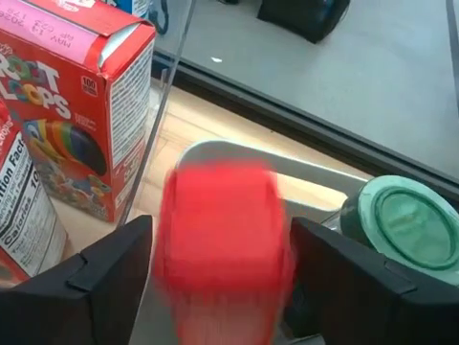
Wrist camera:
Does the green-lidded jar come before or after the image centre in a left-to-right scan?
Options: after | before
after
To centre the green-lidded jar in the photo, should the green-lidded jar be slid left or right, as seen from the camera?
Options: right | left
left
